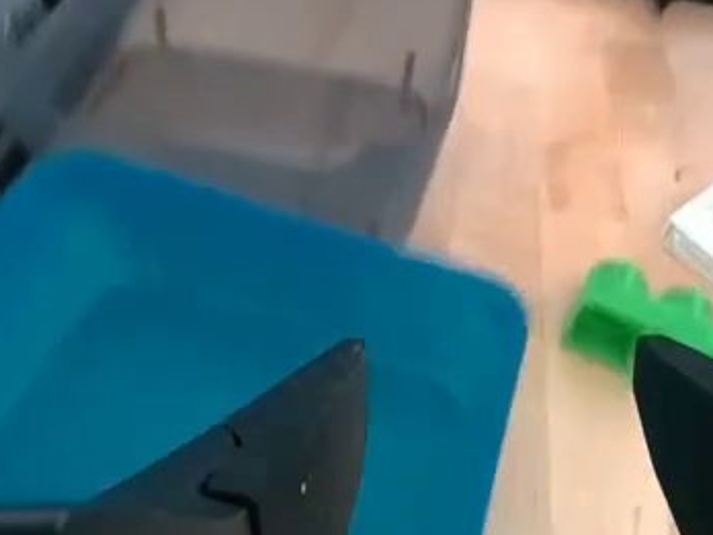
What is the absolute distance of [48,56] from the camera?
317mm

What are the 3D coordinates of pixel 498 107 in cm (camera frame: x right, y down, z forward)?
(8.4, -9.4, 37.9)

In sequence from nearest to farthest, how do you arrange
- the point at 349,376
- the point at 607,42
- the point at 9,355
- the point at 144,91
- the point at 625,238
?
the point at 349,376 → the point at 9,355 → the point at 625,238 → the point at 144,91 → the point at 607,42

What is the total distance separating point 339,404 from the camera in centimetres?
8.6

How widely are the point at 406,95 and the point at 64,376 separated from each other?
0.723ft

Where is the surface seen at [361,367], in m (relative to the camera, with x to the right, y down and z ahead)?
(0.001, 0.014, 0.096)

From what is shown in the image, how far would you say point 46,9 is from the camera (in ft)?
1.02

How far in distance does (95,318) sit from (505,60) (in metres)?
0.28

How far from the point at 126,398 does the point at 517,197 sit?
20.4 cm

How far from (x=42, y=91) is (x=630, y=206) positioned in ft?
0.96

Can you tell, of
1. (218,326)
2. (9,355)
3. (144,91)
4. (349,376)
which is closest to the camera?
(349,376)

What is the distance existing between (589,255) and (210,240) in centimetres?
17.9

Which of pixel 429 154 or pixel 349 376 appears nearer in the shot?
pixel 349 376

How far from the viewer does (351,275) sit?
0.830 ft

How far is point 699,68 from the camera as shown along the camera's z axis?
0.41 m

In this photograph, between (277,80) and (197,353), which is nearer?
(197,353)

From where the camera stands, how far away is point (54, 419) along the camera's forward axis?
0.26 metres

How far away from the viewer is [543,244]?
32.1 centimetres

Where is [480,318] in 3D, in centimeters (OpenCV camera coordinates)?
(4.5, 1.8, 23.7)

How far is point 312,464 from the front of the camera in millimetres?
76

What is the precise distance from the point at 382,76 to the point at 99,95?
0.498ft

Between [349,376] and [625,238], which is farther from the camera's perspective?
[625,238]

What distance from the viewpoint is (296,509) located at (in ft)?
0.23
